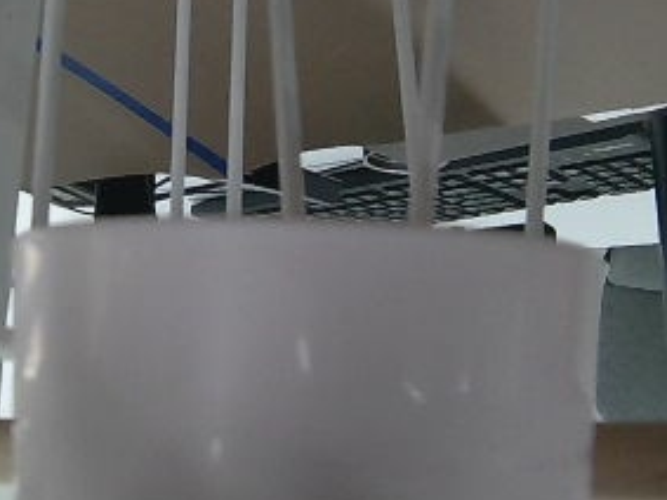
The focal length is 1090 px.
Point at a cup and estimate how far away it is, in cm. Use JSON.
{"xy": [305, 437], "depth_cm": 10.6}
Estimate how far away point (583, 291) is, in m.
0.120
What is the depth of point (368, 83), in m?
0.476
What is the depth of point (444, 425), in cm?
10.8
